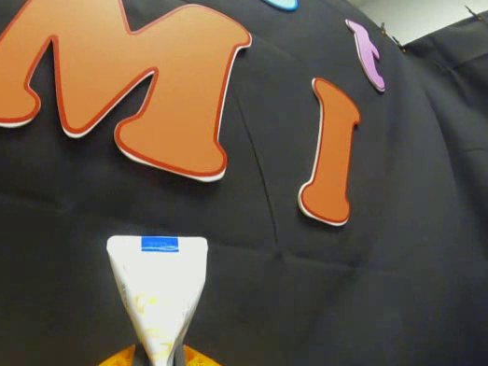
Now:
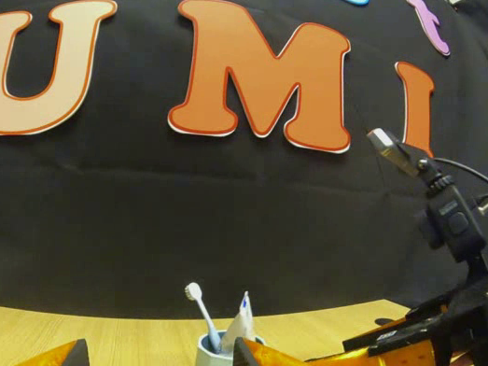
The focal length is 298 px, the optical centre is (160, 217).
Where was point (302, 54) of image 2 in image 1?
[173, 35]
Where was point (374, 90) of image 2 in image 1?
[277, 103]
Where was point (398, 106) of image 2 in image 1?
[309, 133]
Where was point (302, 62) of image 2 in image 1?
[170, 43]
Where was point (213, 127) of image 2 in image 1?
[0, 112]
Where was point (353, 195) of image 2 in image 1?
[224, 247]
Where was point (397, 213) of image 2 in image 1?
[297, 278]
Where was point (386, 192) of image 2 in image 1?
[281, 248]
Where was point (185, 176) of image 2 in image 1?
out of view
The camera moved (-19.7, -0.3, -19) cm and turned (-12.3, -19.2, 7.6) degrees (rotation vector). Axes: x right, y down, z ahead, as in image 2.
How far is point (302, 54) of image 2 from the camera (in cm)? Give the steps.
In image 1: (173, 35)
Lens distortion: too large to triangulate
Depth ≈ 46.1 cm
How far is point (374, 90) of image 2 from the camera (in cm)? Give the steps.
In image 1: (277, 103)
Lens distortion: too large to triangulate
Depth ≈ 49.3 cm
